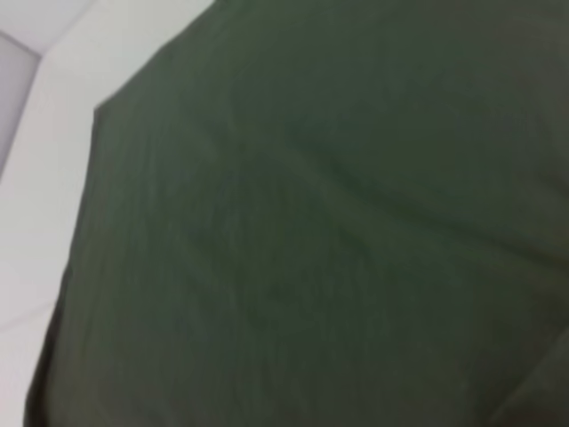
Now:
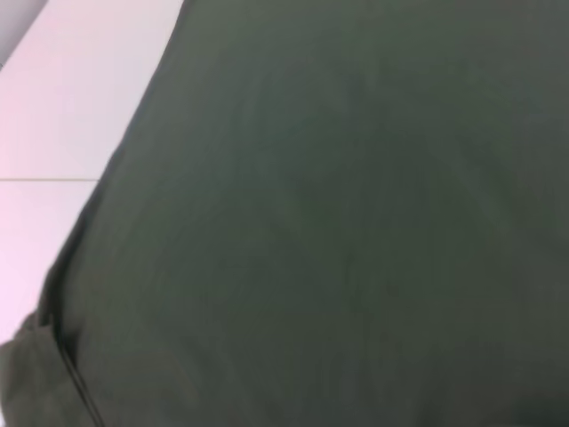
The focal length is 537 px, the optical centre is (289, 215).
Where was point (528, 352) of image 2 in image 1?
[377, 296]
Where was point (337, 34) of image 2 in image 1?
[201, 96]
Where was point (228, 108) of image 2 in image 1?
[137, 195]
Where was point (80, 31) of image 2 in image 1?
[29, 183]
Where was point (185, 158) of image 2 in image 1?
[113, 252]
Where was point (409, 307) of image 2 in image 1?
[288, 299]
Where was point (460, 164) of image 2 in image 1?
[303, 160]
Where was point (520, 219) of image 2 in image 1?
[352, 186]
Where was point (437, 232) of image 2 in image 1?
[297, 225]
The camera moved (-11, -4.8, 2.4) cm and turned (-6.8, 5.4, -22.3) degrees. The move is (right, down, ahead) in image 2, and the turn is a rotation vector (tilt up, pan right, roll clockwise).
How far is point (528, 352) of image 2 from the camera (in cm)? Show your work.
Same point in image 1: (377, 296)
Lens distortion: small
Without the rotation = (377, 296) rotated by (6.8, -5.4, 22.3) degrees = (302, 250)
Shift in x = 302 - 528 = -226 px
Pixels from centre = 302 - 289 = 13 px
Depth = (focal length * move right - pixels from centre * move ahead) / shift = (537 * (-11) - 13 * 2.4) / (-226) = (-5907 - 31.2) / (-226) = -5938.2 / (-226) = 26.3 cm
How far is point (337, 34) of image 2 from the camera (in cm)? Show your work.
Same point in image 1: (201, 96)
Lens distortion: small
Without the rotation = (201, 96) rotated by (6.8, -5.4, 22.3) degrees = (213, -10)
Shift in x = 213 - 337 = -124 px
Pixels from centre = 213 - 289 = -76 px
Depth = (focal length * move right - pixels from centre * move ahead) / shift = (537 * (-11) - (-76) * 2.4) / (-124) = (-5907 - (-182.4)) / (-124) = -5724.6 / (-124) = 46.2 cm
